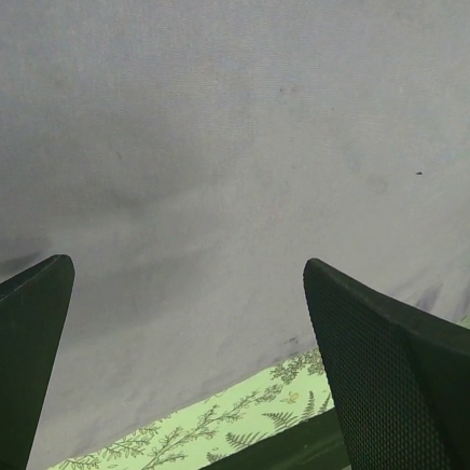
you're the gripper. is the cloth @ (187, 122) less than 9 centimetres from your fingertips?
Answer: Yep
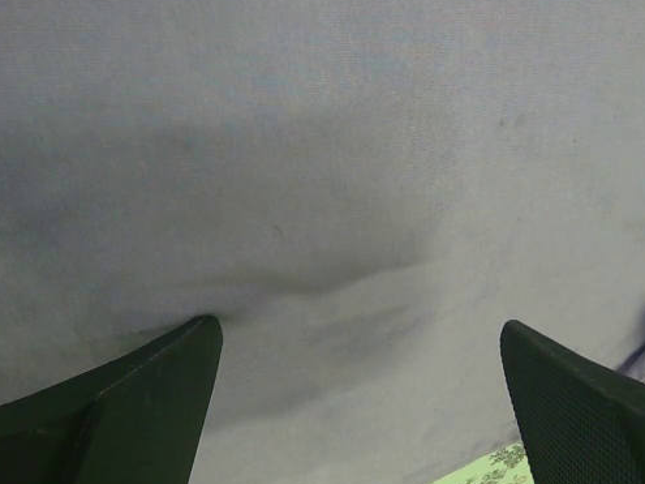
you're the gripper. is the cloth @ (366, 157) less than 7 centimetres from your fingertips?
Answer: Yep
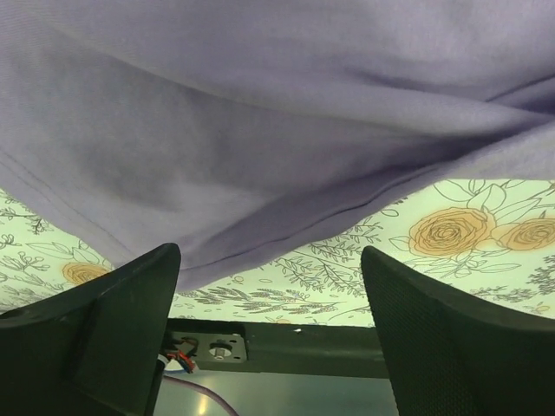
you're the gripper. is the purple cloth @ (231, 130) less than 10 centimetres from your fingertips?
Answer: Yep
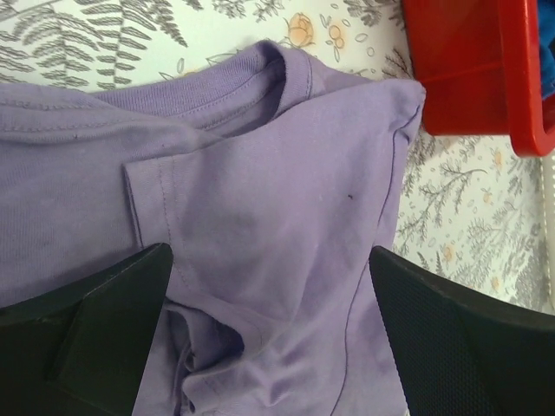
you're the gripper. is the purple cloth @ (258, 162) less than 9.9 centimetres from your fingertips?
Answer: Yep
